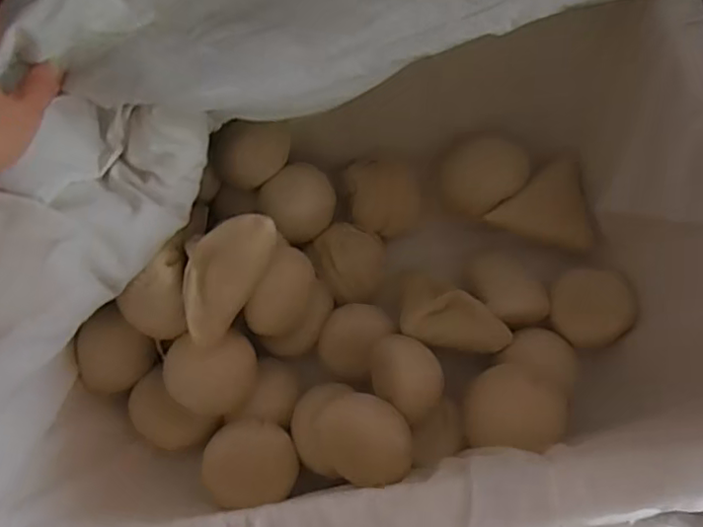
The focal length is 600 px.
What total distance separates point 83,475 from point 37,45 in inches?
12.43

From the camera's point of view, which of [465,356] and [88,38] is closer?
[88,38]

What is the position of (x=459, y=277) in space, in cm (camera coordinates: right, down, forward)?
(10.9, 1.4, 60.8)

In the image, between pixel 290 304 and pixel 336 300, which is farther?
pixel 336 300

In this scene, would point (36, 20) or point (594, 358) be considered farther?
point (594, 358)

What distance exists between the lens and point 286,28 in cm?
43.9

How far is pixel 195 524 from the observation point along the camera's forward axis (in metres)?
0.353

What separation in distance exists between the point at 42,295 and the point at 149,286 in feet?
0.318

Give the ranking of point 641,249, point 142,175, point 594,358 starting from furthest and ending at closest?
point 594,358 > point 641,249 > point 142,175

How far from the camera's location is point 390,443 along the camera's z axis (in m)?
0.482

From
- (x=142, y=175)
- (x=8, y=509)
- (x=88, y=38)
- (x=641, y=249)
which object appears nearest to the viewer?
(x=8, y=509)

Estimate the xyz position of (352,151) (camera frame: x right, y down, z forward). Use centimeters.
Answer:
(0.2, -11.6, 62.5)

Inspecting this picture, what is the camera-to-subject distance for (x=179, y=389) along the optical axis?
0.521 m

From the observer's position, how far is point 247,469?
504 millimetres

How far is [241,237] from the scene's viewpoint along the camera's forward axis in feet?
1.605

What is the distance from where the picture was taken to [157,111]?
0.452 meters

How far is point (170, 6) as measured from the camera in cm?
43.5

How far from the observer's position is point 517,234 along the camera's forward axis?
1.975 ft

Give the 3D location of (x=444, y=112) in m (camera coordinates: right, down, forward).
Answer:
(0.095, -0.154, 0.611)

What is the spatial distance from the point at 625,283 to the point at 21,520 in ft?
1.711

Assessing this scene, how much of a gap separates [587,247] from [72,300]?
46.0cm

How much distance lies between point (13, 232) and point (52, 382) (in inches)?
4.37

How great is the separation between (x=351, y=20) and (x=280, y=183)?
0.637ft
